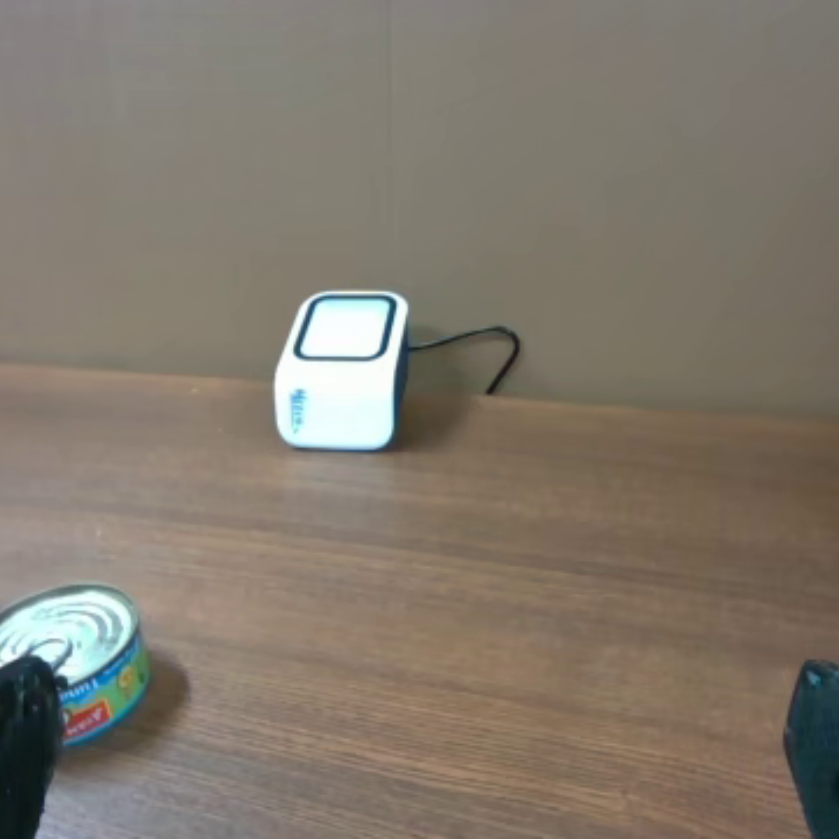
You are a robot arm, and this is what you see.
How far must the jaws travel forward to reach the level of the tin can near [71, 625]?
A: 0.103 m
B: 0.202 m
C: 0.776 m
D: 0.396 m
B
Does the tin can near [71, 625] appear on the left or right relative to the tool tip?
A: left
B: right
A
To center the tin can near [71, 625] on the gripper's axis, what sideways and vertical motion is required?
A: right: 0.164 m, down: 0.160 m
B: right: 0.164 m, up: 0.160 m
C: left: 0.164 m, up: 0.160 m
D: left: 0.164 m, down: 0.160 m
D
